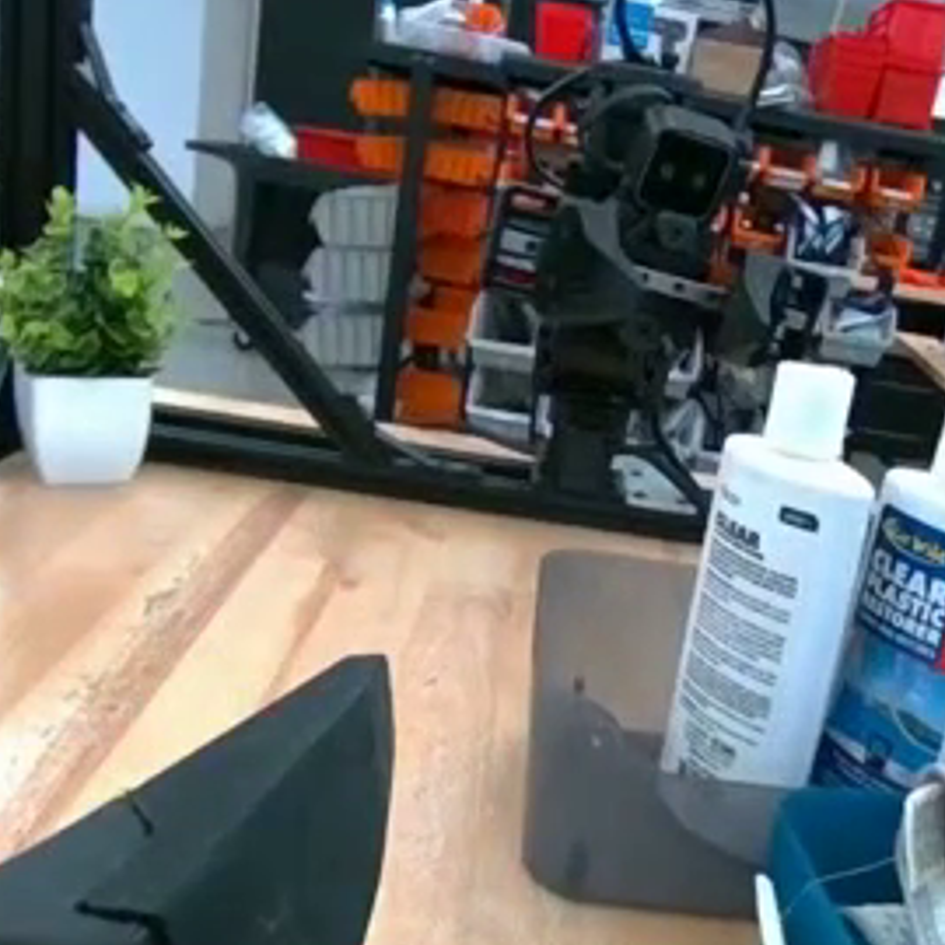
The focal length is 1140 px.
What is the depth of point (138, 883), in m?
0.063
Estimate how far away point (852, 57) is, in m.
2.200
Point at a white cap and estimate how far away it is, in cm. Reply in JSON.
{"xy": [810, 404], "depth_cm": 37.7}
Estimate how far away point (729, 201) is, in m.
0.615
